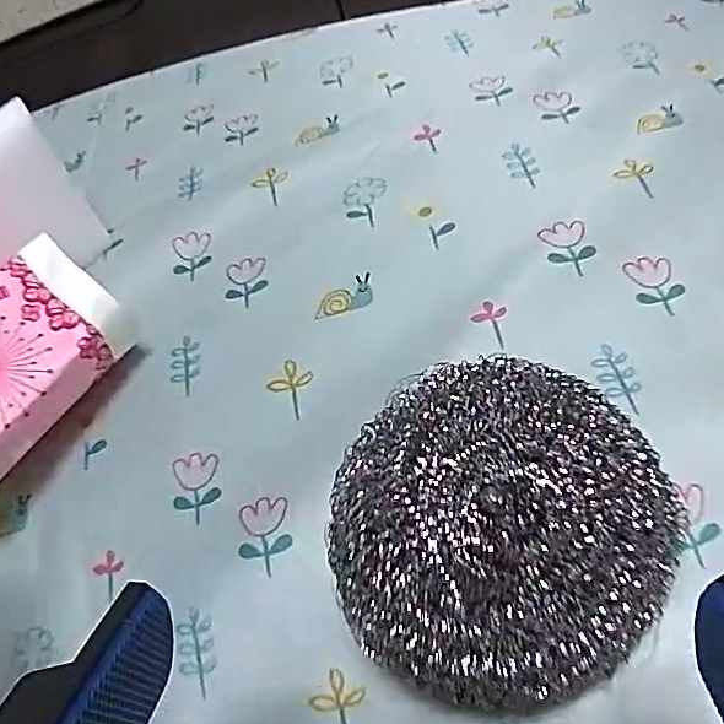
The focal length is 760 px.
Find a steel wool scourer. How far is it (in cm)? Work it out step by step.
Location: (502, 530)
Endpoints: (401, 681), (600, 391)
Apparent size = √((600 - 401)² + (681 - 391)²) = 352 px
Physical size ≈ 7.5 cm
Depth = focal length × physical size / apparent size = 760 × 7.5 / 352 = 16.2 cm
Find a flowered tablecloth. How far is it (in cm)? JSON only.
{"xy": [676, 160], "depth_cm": 25.4}
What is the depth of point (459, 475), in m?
0.152
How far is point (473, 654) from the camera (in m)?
0.142
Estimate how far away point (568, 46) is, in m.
0.306
